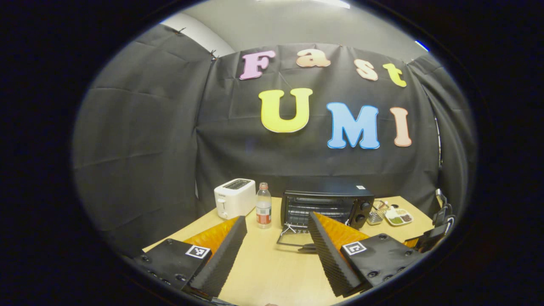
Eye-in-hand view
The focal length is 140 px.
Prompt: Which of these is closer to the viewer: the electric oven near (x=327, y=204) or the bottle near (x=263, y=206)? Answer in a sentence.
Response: For the electric oven near (x=327, y=204) versus the bottle near (x=263, y=206), closer to the camera is the bottle.

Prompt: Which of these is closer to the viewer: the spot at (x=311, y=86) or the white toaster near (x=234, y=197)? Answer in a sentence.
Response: For the spot at (x=311, y=86) versus the white toaster near (x=234, y=197), closer to the camera is the white toaster near (x=234, y=197).

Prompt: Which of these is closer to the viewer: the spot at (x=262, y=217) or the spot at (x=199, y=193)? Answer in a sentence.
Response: For the spot at (x=262, y=217) versus the spot at (x=199, y=193), closer to the camera is the spot at (x=262, y=217).

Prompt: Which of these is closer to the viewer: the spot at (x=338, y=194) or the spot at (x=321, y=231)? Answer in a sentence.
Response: For the spot at (x=338, y=194) versus the spot at (x=321, y=231), closer to the camera is the spot at (x=321, y=231).

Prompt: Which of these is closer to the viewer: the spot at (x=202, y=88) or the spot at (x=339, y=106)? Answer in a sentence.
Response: For the spot at (x=202, y=88) versus the spot at (x=339, y=106), closer to the camera is the spot at (x=339, y=106).

